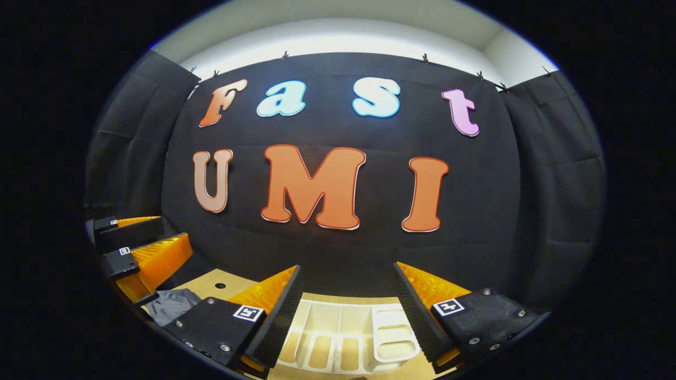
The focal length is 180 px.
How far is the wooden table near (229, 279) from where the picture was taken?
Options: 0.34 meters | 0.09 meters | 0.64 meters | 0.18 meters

0.64 meters

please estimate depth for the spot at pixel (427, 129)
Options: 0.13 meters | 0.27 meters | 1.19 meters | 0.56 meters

0.56 meters

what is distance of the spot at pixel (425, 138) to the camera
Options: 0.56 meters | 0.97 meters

0.56 meters

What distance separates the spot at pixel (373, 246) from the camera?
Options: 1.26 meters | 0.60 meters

0.60 meters

